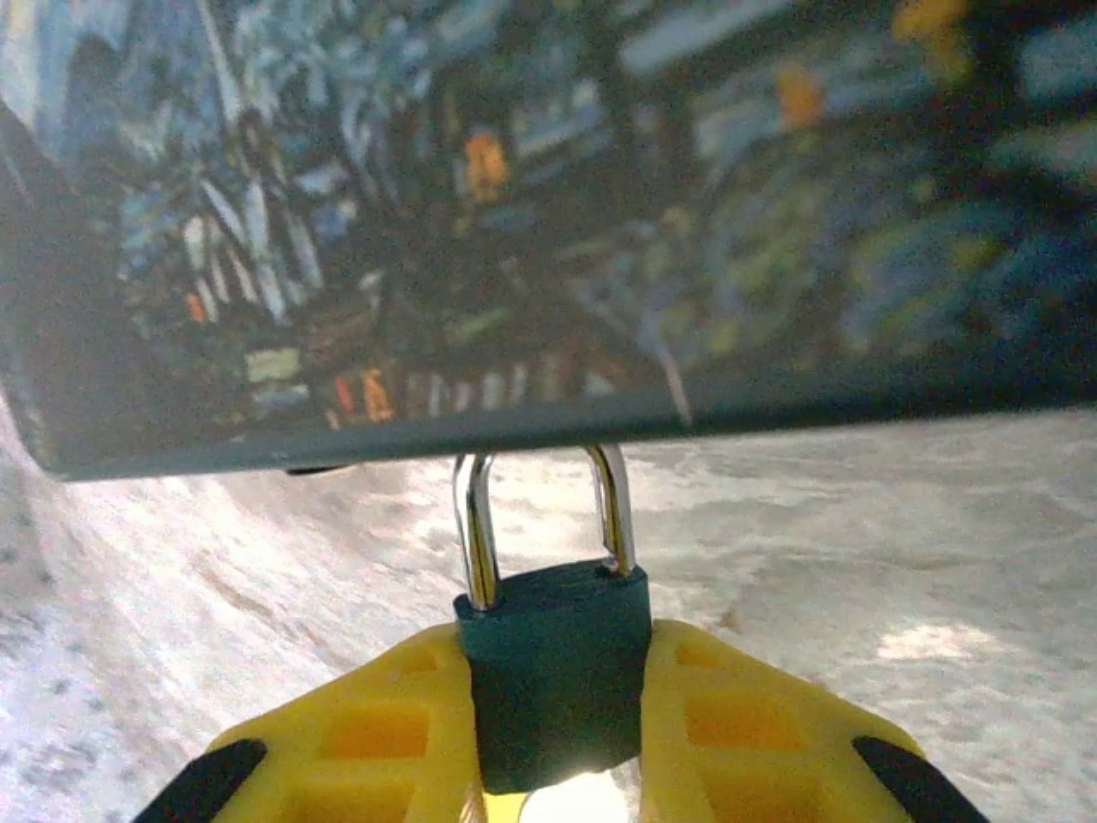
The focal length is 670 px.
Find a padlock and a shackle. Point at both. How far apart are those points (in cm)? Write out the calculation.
Padlock: at (557, 635), depth ≈ 7.8 cm
Shackle: at (607, 462), depth ≈ 8.8 cm
Gap across the image ≈ 2.1 cm
Depth gap = 8.8 − 7.8 = 1.0 cm
Distance = √(gap across the image² + depth gap²) = √(2.1² + 1.0²) = 2.3 cm
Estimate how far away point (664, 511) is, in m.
0.124
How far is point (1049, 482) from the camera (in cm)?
8.4
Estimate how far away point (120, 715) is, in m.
0.481
